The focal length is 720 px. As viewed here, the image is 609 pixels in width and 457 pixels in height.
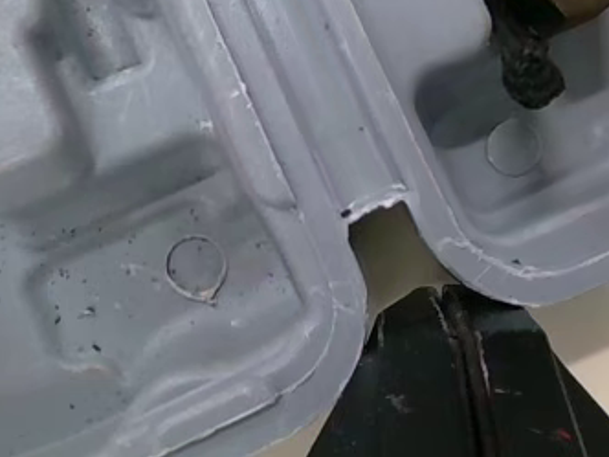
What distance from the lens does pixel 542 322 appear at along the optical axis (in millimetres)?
103

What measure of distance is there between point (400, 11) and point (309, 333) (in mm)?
40

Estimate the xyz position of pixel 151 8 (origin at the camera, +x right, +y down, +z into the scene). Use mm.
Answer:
(-19, -27, 92)

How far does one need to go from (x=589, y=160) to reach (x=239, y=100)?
0.05m

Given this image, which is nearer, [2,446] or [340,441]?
[340,441]

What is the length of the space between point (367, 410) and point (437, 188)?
0.088ft

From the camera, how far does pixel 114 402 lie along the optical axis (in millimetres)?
95

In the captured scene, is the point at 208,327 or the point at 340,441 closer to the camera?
the point at 340,441

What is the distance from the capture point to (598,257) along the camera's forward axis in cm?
8.0

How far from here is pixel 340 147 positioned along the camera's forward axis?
82 mm

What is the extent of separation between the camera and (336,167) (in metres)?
0.08

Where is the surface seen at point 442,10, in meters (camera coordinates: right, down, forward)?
(0.017, -0.026, 0.086)

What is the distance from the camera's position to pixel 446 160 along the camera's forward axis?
3.91 inches

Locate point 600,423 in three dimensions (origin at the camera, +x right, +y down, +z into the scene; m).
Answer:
(0.028, 0.018, 0.064)

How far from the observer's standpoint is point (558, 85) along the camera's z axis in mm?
91

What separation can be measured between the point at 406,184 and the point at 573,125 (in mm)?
35

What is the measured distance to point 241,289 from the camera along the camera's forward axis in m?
0.10

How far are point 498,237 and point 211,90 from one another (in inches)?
1.49

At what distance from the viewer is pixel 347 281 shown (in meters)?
0.08

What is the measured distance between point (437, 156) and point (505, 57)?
1.6 centimetres
